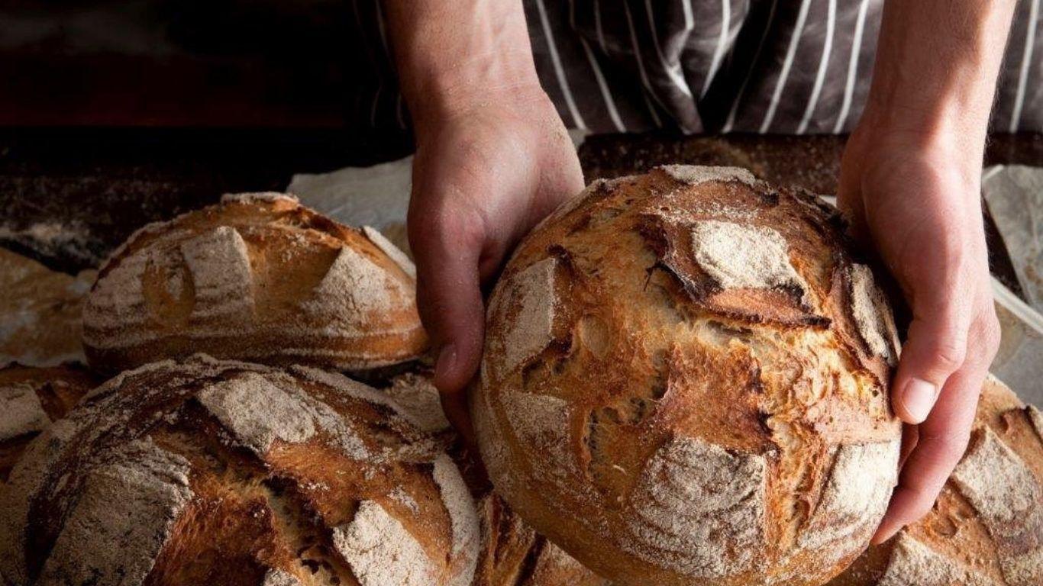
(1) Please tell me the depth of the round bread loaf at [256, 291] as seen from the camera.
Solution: ~93.0cm
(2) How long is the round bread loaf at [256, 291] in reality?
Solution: ~20.5cm
